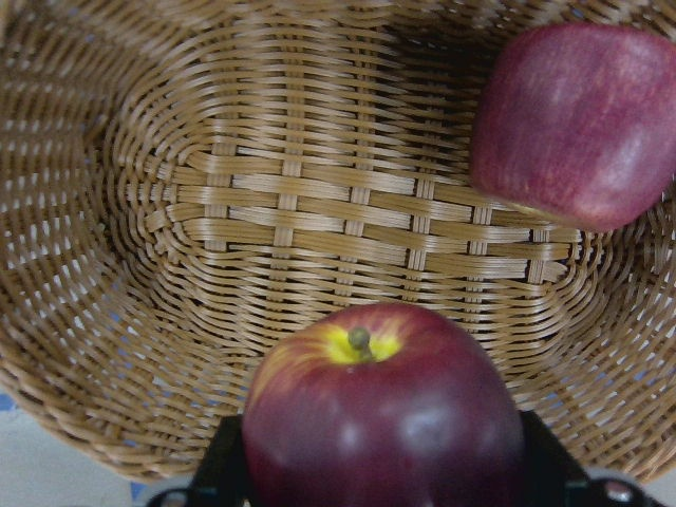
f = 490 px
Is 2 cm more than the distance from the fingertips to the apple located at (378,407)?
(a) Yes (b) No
b
